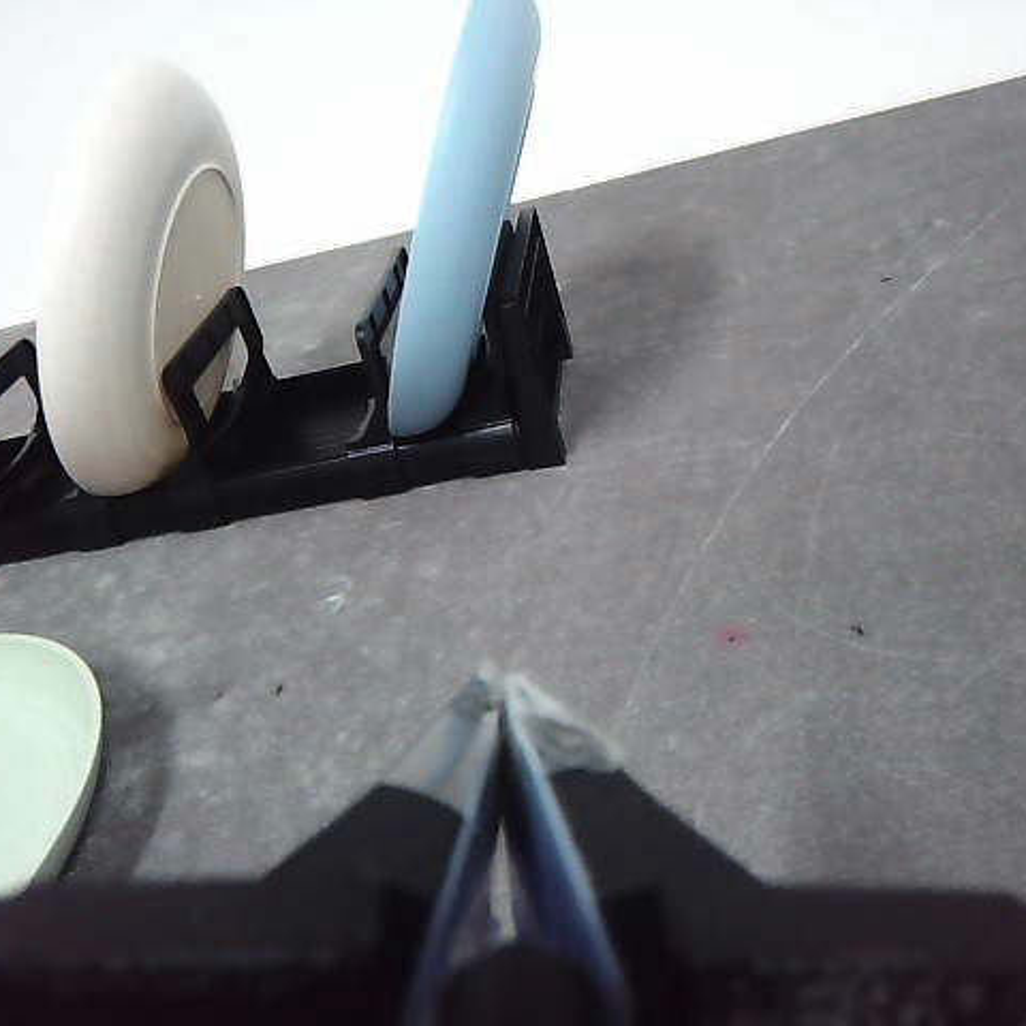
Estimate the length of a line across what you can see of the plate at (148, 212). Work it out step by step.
Real span ≈ 18.2 cm
Opposite edges: (119, 491), (164, 64)
Span in pixels = √((164 − 119)² + (491 − 64)²) = 429 px
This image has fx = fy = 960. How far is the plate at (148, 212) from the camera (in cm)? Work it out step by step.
Depth = focal length × real span ÷ span in pixels = 960 × 18.2 ÷ 429 = 40.7 cm
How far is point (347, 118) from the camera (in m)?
0.723
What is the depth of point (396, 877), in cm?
7.9
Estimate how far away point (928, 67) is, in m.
0.665
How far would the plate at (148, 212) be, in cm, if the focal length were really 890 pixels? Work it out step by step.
Depth = focal length × real span ÷ span in pixels = 890 × 18.2 ÷ 429 = 37.8 cm
